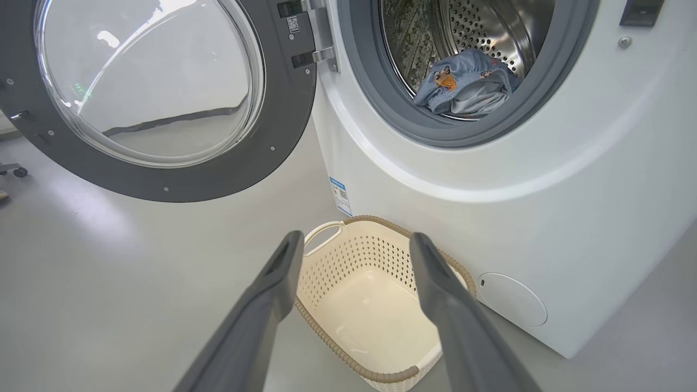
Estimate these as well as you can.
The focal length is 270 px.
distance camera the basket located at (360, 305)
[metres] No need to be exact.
Around 0.52 m.
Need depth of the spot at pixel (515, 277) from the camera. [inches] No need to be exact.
Its depth is about 14 in.
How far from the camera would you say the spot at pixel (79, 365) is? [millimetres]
Looks like 502 mm.
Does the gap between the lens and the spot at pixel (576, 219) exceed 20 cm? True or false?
True.
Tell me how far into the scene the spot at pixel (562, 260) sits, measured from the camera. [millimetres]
Roughly 298 mm from the viewpoint.
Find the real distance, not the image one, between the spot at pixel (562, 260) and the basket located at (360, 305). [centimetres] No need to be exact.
I get 35 cm.
